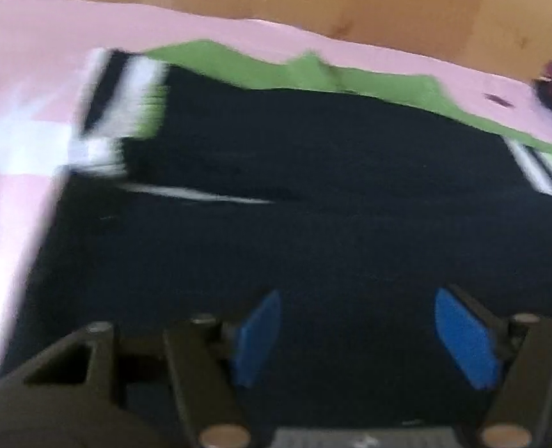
I need to know if the surface at [487, 24] is closer than 50 inches to the camera. yes
The surface at [236, 275] and the surface at [161, 41]: which one is nearer to the camera? the surface at [236, 275]
In three-dimensional space, how far apart are the surface at [236, 275] and the surface at [281, 245]? 1.1 inches
What's the depth to the surface at [344, 128]? 12.3 inches
Order the surface at [7, 16] and the surface at [281, 245] by distance to the camera: which is closest? the surface at [281, 245]
How much is the distance from the surface at [7, 16] to the surface at [161, 41]? 6.8 inches
Need depth of the surface at [316, 98] from the camera. 13.2 inches
How much distance lies between the surface at [316, 98] and the surface at [487, 24], point to point? 13.0 inches
